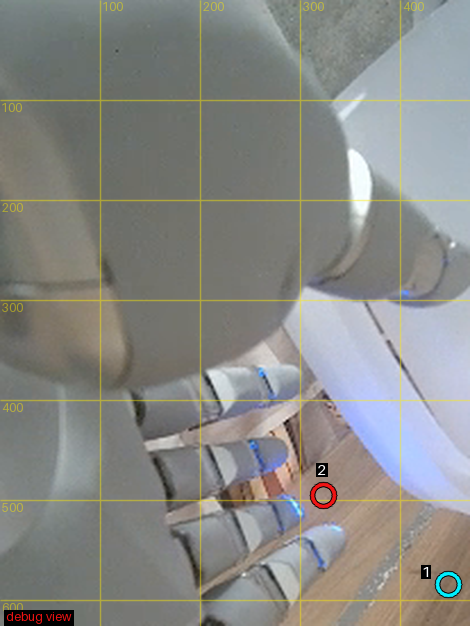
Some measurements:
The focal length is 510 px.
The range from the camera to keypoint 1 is 31 cm.
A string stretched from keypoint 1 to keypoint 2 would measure 28 cm.
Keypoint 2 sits 58 cm from the camera.
